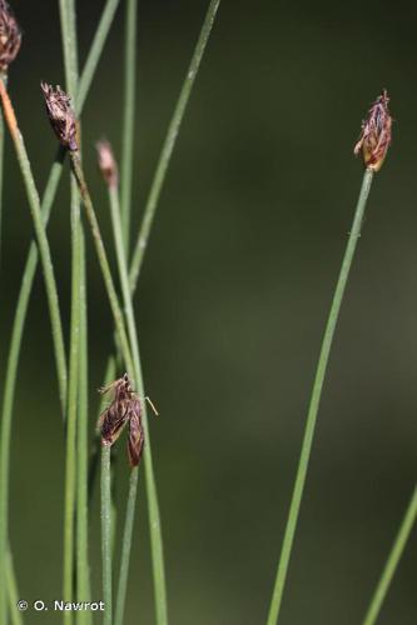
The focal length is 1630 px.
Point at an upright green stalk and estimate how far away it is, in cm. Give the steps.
Location: (103, 261)
Edge pixels: (73, 151), (130, 374)
Size in pixels = √((130 - 73)² + (374 - 151)²) = 230 px
Real size ≈ 2.2 cm
Depth = focal length × real size / size in pixels = 1630 × 2.2 / 230 = 15.6 cm
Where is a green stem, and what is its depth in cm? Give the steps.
Location: (74, 409)
Edge pixels: (66, 619), (74, 199)
Size in pixels = √((74 - 66)² + (619 - 199)²) = 420 px
Real size ≈ 4.0 cm
Depth = focal length × real size / size in pixels = 1630 × 4.0 / 420 = 15.5 cm
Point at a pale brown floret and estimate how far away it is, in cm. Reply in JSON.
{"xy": [376, 134], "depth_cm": 15.6}
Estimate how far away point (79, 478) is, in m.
0.156
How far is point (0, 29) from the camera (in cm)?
15.5
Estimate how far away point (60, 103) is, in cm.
15.2
